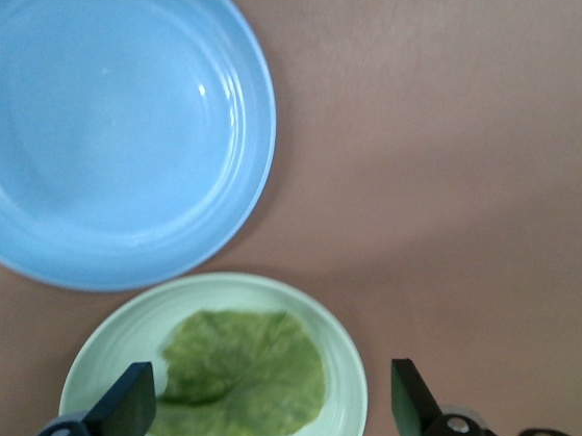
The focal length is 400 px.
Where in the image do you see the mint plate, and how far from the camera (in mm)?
(347,367), 274 mm

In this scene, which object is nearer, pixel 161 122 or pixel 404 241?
pixel 161 122

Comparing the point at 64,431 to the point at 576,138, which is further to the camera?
the point at 576,138

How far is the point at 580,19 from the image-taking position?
0.28m

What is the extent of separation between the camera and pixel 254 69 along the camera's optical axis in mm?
238

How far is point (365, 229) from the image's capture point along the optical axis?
0.936 ft

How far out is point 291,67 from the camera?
0.864 feet

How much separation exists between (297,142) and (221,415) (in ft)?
0.65

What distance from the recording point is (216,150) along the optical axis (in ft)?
0.84

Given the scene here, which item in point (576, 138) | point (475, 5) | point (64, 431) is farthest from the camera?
point (576, 138)

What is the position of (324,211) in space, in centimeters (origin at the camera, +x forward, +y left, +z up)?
(28.0, -2.3, 0.4)

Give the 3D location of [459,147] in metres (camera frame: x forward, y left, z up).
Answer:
(0.285, -0.121, 0.051)

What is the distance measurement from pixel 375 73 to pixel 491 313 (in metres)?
0.20

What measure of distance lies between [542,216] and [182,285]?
0.27 metres

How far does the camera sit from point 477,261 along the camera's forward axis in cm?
29.9

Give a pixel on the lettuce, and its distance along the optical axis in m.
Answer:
[239, 383], 0.281 m

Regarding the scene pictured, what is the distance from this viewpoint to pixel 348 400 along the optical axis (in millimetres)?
280

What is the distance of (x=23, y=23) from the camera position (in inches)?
9.34

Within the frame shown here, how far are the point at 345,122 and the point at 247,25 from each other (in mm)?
87
